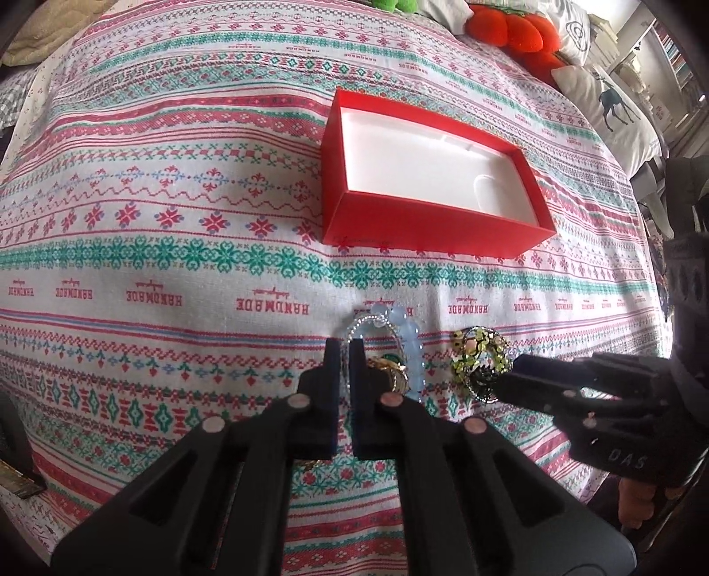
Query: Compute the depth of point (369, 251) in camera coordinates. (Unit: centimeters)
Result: 18.1 centimeters.
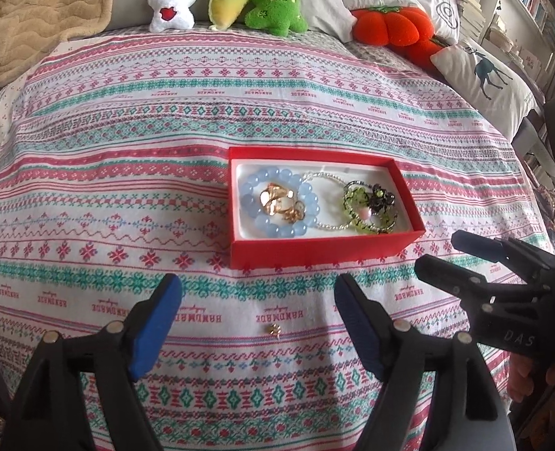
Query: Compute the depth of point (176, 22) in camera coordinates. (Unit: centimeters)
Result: 38.0 centimeters.
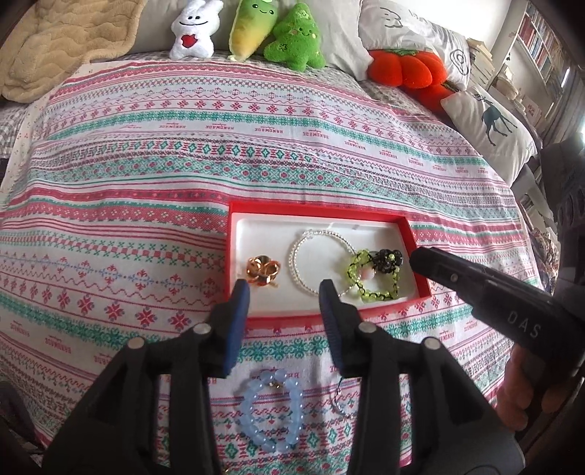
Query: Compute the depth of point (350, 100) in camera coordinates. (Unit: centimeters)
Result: 37.3 centimeters.
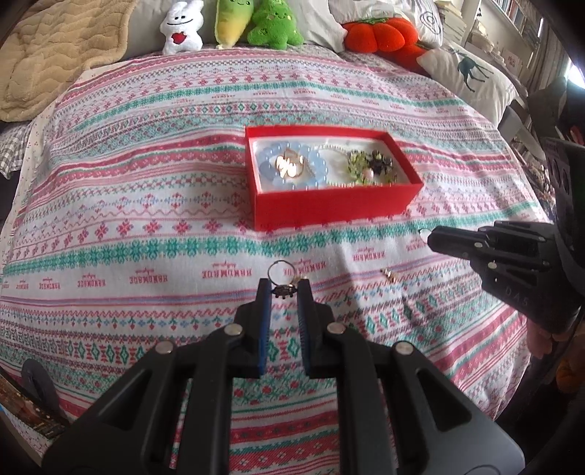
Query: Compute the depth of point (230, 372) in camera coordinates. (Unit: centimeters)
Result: 6.5 centimeters.
